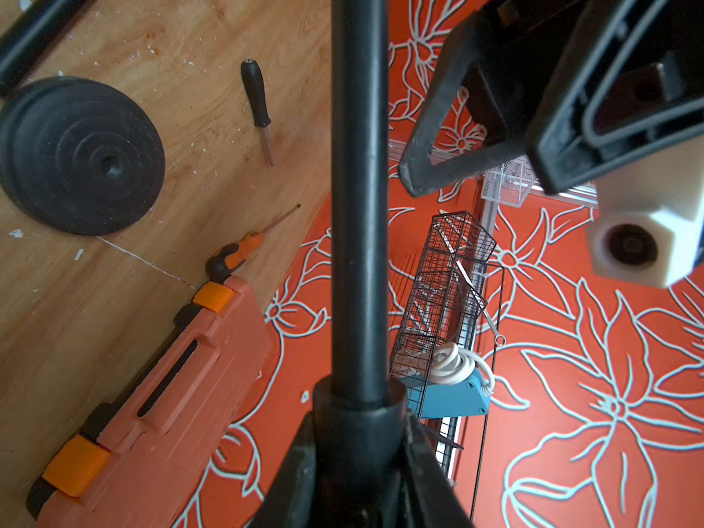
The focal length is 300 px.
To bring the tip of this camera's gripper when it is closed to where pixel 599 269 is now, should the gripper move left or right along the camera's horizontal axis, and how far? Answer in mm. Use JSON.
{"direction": "right", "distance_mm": 124}

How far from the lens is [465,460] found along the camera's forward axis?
1.601 ft

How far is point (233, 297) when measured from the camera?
400 mm

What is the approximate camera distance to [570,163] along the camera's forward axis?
0.239ft

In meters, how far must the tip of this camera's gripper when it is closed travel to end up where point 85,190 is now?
0.265

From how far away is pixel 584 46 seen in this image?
0.068 m

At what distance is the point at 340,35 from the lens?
3.01 inches

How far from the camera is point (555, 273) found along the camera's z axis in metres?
0.625

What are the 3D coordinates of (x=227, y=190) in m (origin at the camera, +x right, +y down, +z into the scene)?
(-0.169, -0.094, 0.406)

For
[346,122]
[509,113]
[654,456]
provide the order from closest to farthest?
1. [346,122]
2. [509,113]
3. [654,456]

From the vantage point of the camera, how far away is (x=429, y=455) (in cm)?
7.0

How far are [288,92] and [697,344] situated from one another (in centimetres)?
86.1

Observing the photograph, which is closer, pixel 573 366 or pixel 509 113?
pixel 509 113

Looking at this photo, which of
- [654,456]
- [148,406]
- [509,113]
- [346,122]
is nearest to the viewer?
[346,122]

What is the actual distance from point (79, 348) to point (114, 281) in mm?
62

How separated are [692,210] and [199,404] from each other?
46.4 cm

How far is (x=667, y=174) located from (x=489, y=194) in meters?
0.562

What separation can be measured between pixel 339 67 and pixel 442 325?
0.584 m

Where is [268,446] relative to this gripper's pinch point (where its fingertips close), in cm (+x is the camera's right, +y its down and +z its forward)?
(-15.0, 25.0, 43.3)

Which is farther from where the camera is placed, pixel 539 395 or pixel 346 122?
pixel 539 395

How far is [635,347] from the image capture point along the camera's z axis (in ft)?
1.804

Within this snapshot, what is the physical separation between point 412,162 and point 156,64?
0.286 meters

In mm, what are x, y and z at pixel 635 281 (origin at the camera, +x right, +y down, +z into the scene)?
(134, 8, 135)

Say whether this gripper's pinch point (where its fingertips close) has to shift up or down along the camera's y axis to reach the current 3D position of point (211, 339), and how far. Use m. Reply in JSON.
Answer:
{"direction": "down", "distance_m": 0.037}

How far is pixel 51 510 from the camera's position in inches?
10.26

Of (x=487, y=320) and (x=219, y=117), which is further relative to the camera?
(x=487, y=320)

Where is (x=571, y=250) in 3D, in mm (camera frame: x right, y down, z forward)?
(494, -29, 649)
